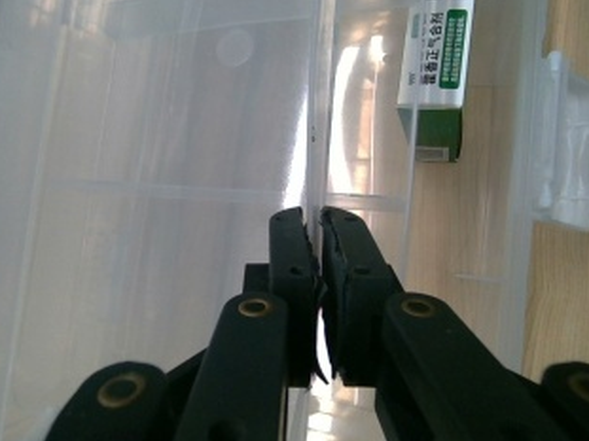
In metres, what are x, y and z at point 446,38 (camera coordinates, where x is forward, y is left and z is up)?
(0.181, -0.065, 0.079)

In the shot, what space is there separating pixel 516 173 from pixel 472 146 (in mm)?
102

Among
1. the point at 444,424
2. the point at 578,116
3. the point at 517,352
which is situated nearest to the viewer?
the point at 444,424

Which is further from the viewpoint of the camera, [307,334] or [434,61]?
[434,61]

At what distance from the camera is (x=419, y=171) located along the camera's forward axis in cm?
27.1

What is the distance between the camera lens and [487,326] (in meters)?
0.249

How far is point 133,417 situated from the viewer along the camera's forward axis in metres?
0.051

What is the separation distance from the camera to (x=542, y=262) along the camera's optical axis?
245 mm

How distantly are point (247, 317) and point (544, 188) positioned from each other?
13.9 centimetres

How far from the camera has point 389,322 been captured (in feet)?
0.235

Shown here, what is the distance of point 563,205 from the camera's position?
19.3cm

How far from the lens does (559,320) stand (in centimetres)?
23.9

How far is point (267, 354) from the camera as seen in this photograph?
0.205 ft

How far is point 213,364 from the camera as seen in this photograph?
0.197 ft

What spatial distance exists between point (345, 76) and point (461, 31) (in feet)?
0.395

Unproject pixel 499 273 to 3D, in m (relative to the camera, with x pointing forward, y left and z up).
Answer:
(0.251, -0.121, -0.032)

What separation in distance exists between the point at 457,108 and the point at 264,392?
0.528 feet

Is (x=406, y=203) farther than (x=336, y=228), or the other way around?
(x=406, y=203)

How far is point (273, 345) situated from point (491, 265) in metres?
0.224

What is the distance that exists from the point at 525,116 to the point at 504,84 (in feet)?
0.368

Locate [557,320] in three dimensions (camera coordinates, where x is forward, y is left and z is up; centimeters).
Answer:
(23.9, -14.8, -5.7)

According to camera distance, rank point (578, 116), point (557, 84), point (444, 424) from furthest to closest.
point (578, 116)
point (557, 84)
point (444, 424)
